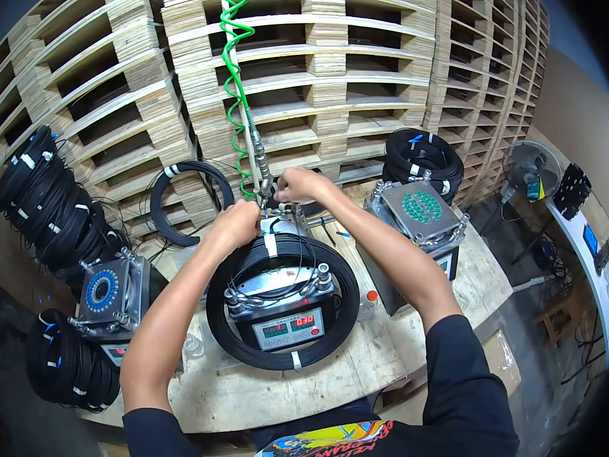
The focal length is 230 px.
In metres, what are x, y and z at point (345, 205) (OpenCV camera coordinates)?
(0.067, -0.037, 0.371)

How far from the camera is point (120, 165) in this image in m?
0.641

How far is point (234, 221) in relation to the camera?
365 mm

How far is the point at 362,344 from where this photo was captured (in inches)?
23.20

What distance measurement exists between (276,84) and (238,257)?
22.91 inches

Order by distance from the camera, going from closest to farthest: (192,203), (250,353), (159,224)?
(250,353)
(159,224)
(192,203)

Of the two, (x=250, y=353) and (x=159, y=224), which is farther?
(x=159, y=224)

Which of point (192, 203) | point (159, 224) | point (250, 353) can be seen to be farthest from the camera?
point (192, 203)

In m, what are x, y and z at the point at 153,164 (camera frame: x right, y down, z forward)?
(-0.612, -0.265, 0.783)

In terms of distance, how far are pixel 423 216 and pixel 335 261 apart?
0.846 feet

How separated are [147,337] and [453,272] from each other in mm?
725

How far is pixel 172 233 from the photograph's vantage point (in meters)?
0.767

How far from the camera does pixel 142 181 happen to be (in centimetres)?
76.2

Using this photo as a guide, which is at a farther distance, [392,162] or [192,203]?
[192,203]

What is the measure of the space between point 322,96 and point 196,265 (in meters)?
0.727

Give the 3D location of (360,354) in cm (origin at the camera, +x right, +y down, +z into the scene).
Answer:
(16.5, 34.8, 57.0)

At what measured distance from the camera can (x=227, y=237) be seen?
336 mm

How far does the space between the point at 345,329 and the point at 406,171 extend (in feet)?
1.825

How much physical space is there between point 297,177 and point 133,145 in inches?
26.82

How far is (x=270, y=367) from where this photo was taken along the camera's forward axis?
444 mm

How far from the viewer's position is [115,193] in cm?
71.8

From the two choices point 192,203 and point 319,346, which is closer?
point 319,346

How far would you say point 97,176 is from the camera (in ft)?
2.032
